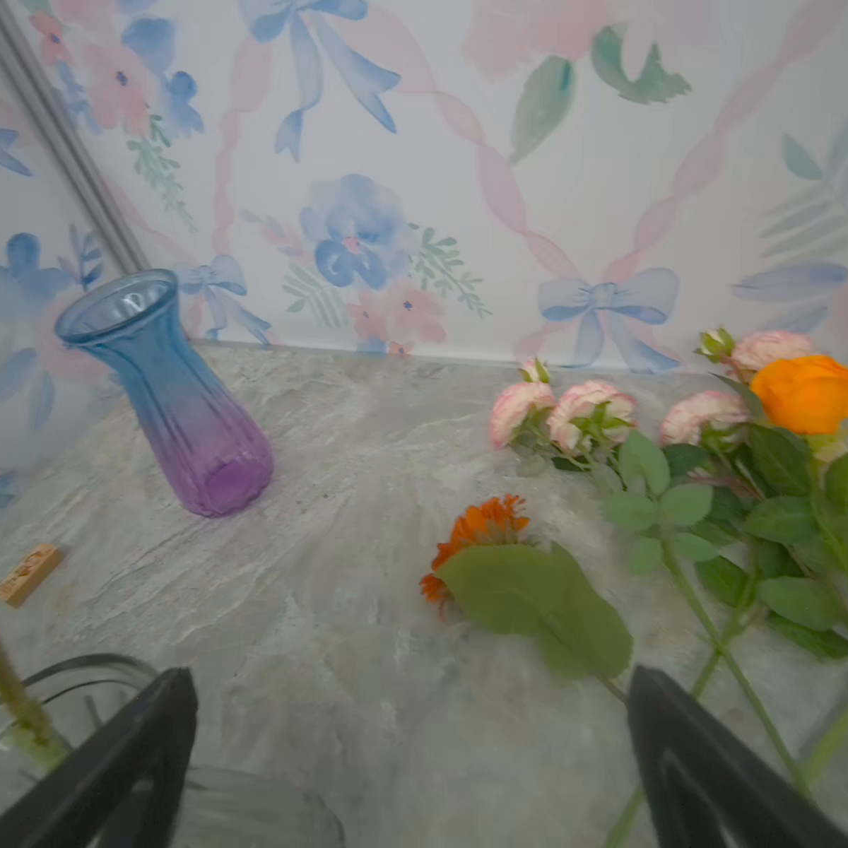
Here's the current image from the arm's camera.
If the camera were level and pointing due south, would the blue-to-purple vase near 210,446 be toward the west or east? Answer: east
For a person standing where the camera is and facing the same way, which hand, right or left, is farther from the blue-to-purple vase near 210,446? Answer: right
